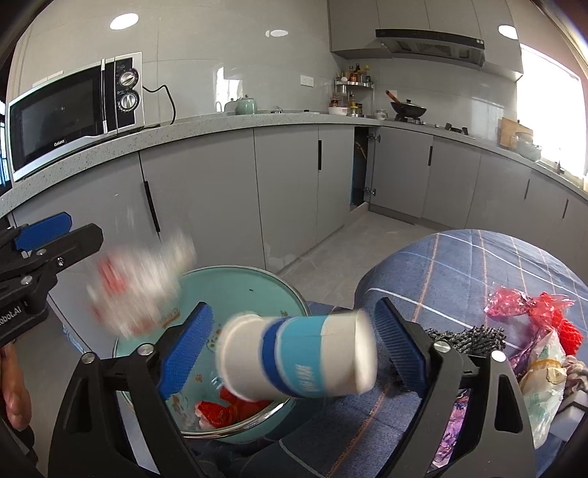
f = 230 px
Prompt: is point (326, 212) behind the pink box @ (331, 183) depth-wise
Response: no pink box in this image

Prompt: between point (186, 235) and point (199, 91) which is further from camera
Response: point (199, 91)

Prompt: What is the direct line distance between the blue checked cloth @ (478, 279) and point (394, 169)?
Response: approx. 1.584 m

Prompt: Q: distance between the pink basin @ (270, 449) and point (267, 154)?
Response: pink basin not visible

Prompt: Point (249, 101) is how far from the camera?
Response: approx. 1.129 m

